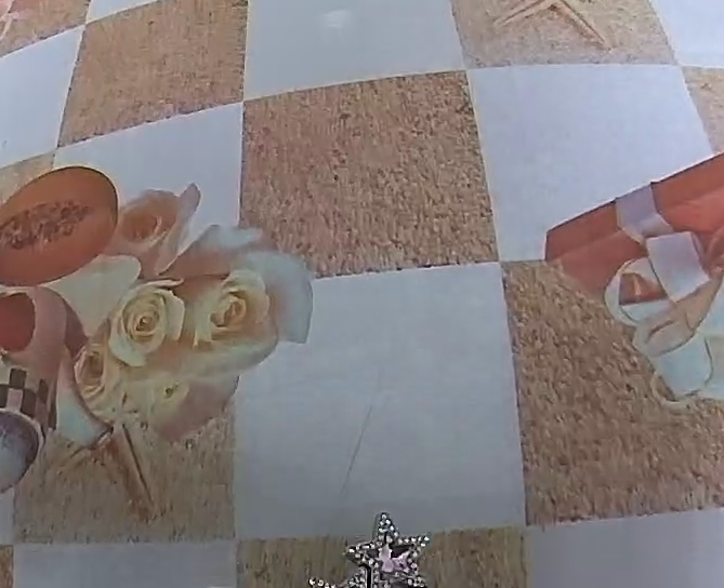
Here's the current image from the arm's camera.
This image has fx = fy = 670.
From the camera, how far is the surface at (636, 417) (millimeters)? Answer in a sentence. The surface at (636, 417) has a depth from the camera of 143 mm.
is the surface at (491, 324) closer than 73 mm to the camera No
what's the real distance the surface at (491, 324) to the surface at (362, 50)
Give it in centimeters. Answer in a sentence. Taking depth into account, the surface at (491, 324) and the surface at (362, 50) are 9.8 cm apart.
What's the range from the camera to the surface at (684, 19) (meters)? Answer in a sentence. The range from the camera to the surface at (684, 19) is 0.189 m.
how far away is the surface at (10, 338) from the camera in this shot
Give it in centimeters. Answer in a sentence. In camera coordinates, the surface at (10, 338) has a depth of 17.9 cm.
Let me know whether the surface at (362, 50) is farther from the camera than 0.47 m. No
